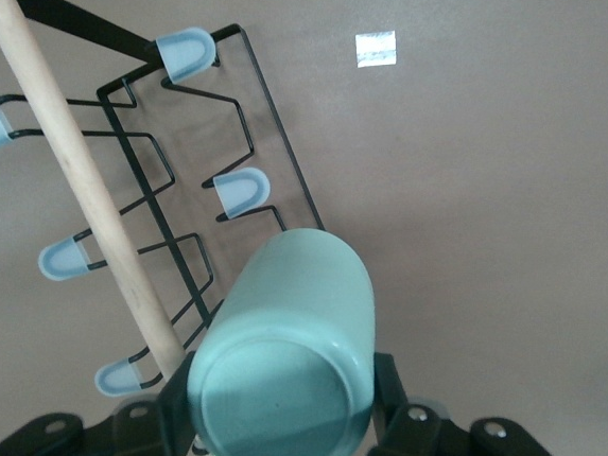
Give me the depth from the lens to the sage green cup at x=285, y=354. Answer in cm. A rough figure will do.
Approximately 12 centimetres
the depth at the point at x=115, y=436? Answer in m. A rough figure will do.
Approximately 0.11 metres
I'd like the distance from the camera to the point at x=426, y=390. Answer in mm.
Approximately 367 millimetres
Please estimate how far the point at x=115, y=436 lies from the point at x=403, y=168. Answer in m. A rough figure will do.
Approximately 0.27 metres
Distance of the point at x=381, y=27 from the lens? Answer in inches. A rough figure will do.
Approximately 12 inches
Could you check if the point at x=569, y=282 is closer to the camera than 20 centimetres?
No
